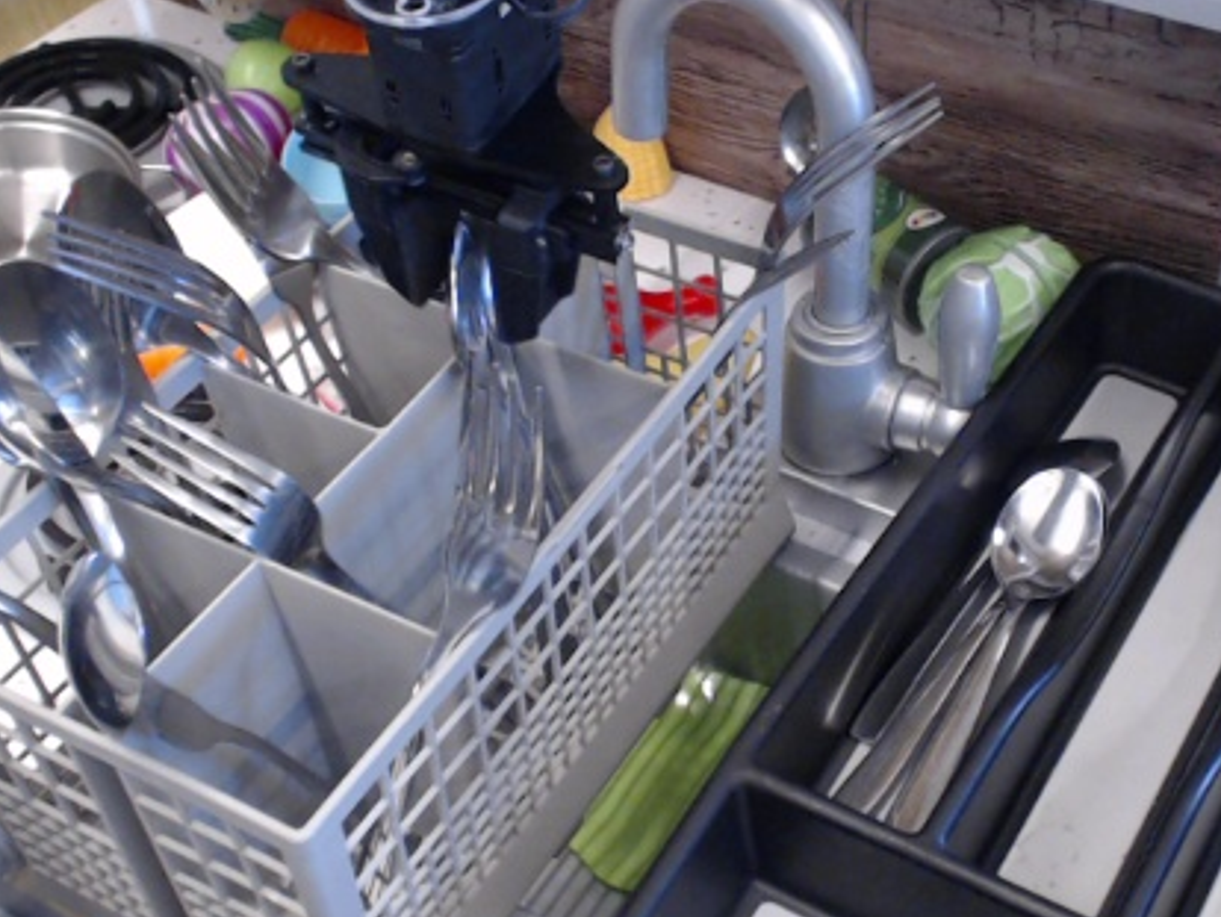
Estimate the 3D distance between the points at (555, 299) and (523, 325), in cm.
2.0
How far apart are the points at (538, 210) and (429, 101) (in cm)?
3.8
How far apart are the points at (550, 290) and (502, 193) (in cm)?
4.0
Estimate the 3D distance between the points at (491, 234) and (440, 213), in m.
0.051
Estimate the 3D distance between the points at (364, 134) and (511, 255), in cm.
5.3
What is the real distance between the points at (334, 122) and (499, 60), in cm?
6.5
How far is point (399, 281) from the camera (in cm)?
50.7
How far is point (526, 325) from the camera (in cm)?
49.5
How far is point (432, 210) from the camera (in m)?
0.509
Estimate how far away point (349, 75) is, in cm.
47.4
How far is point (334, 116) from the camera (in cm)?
49.1
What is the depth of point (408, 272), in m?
0.510
